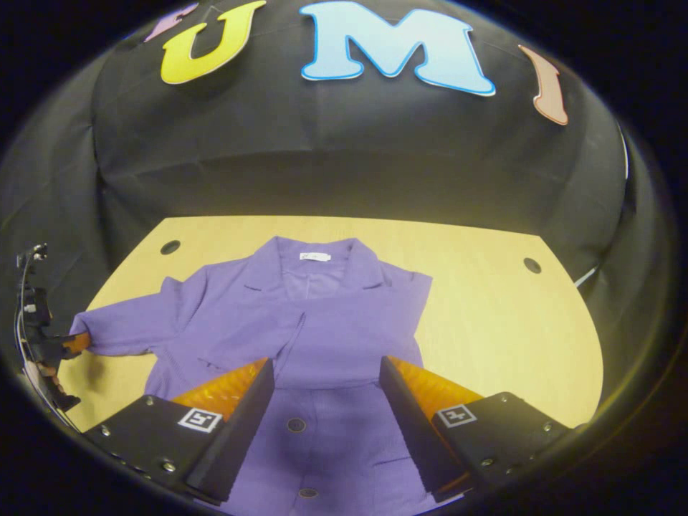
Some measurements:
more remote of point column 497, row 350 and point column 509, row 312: Point column 509, row 312
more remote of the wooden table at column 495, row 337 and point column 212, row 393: The wooden table at column 495, row 337
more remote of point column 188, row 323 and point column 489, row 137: Point column 489, row 137
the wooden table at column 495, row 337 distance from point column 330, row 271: 31.7 cm
